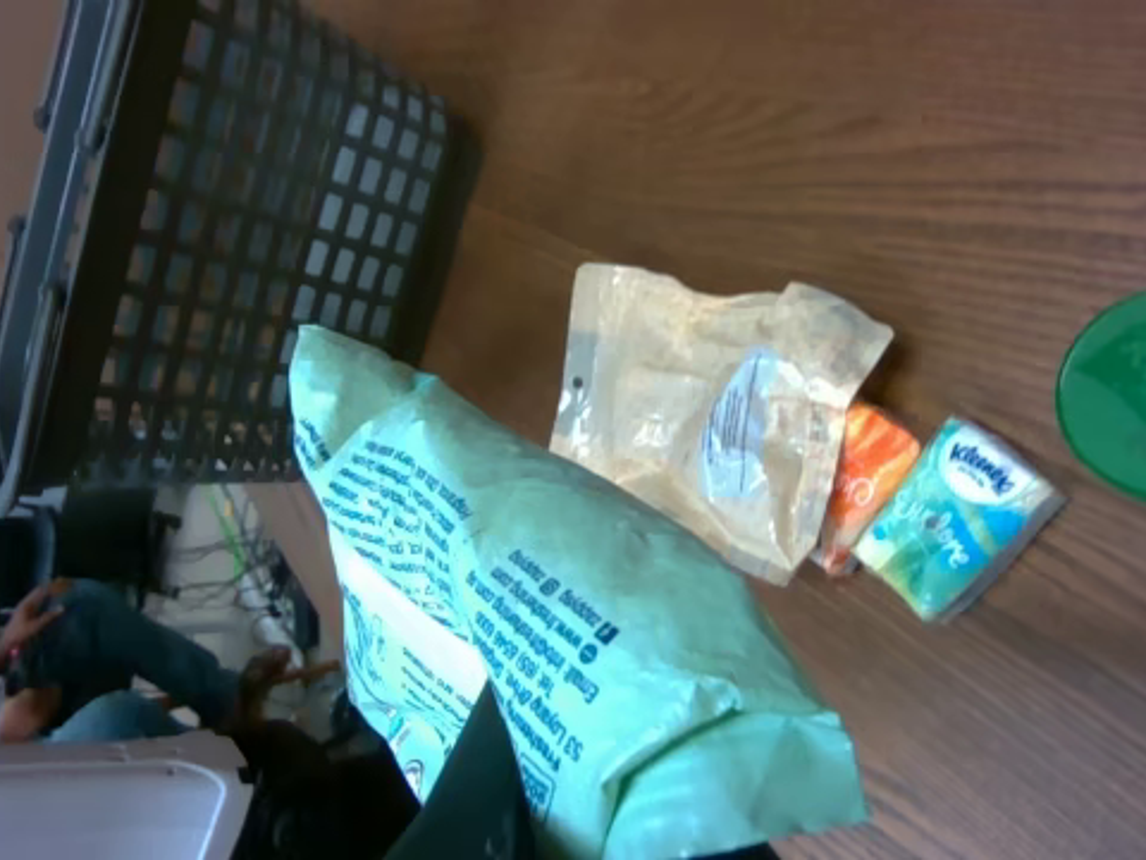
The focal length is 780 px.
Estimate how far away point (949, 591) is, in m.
0.313
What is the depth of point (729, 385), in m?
0.370
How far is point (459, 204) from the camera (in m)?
0.678
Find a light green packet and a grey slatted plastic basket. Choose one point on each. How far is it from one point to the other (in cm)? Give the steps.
Light green packet: at (676, 732), depth ≈ 6.7 cm
Grey slatted plastic basket: at (251, 189), depth ≈ 54.5 cm
Offset in the image plane ≈ 32.4 cm
Depth offset = 54.5 - 6.7 = 47.8 cm
Total distance = √(offset in the image plane² + depth offset²) = √(32.4² + 47.8²) = 57.7 cm
